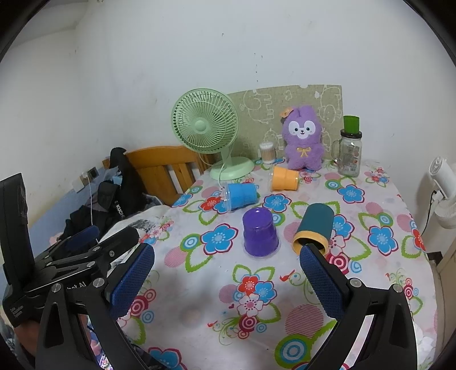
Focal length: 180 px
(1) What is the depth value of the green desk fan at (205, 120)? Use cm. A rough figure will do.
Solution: Around 48 centimeters.
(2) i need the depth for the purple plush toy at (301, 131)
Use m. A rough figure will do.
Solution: Around 0.51 meters.
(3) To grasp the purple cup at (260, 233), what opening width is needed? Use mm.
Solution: Around 58 millimeters.
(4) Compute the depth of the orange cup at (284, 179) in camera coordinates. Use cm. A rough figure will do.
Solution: Around 45 centimeters.
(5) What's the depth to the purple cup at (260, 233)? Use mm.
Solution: Around 284 millimeters.
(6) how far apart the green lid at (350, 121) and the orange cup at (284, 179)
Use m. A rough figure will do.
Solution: Around 0.27 meters.
